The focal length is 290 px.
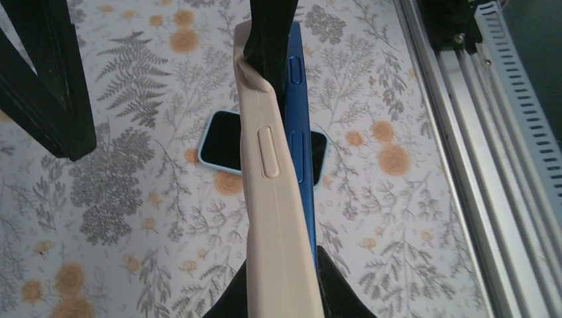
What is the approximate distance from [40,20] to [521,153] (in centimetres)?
46.9

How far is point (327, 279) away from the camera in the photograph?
0.072 m

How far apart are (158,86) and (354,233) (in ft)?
1.029

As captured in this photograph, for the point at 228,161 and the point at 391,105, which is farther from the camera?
the point at 391,105

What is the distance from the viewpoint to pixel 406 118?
37.6 cm

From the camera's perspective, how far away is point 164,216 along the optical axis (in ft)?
1.089

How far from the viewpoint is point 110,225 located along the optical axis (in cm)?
32.8

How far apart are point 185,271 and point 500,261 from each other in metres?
0.354

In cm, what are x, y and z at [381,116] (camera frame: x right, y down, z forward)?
(13.0, -5.4, 37.6)

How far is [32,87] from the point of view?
0.289 ft

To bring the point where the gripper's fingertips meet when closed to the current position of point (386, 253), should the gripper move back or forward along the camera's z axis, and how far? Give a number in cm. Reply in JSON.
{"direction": "forward", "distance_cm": 23.0}

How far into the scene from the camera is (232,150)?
34.5 cm

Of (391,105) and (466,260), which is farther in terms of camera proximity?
(391,105)

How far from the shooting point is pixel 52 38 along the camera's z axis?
0.102 m

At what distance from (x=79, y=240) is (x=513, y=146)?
0.539 metres

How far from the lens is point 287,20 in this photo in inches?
3.00

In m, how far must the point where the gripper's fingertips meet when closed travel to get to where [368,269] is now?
0.259

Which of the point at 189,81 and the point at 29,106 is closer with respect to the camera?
the point at 29,106

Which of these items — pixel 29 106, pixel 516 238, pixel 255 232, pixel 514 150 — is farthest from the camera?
pixel 514 150

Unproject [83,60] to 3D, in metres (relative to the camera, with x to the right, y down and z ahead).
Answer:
(-0.276, -0.135, 0.393)

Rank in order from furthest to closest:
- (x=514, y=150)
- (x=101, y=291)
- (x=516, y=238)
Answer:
(x=514, y=150), (x=516, y=238), (x=101, y=291)

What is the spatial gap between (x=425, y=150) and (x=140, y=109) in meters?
0.371

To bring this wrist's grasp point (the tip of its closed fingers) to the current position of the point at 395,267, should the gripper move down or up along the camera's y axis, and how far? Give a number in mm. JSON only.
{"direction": "down", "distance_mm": 88}

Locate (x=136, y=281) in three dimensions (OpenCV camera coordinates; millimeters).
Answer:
(-159, 134, 310)

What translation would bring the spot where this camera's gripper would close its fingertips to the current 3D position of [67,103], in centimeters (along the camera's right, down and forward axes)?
(-7.9, -5.4, 0.7)

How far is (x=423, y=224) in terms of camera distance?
0.335 metres

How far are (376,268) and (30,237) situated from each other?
393mm
